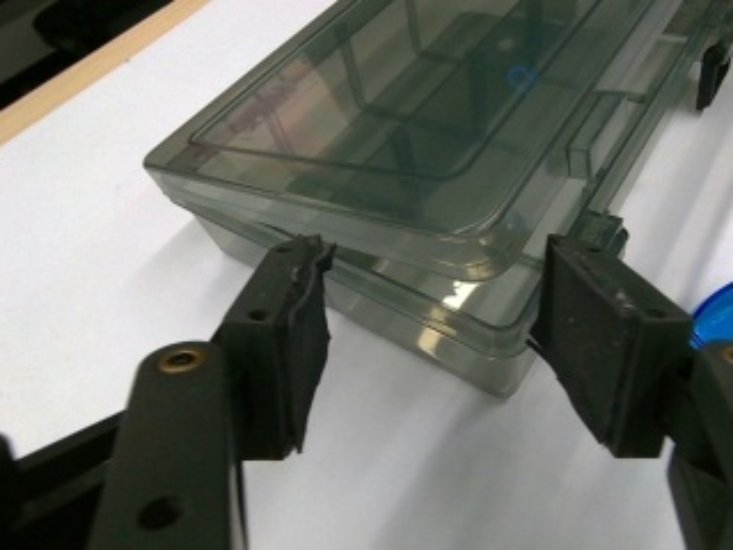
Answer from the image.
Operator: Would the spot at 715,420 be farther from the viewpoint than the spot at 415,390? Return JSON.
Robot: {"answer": false}
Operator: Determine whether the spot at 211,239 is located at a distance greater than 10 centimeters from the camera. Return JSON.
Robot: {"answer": true}
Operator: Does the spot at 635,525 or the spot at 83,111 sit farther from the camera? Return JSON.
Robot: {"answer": "spot at 83,111"}
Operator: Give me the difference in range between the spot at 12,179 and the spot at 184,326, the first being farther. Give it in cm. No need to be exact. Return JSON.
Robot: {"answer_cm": 9}
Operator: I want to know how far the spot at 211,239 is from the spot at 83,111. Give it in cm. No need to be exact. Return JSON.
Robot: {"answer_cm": 16}
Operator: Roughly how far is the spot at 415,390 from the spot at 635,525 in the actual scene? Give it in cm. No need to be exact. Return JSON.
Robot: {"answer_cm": 6}
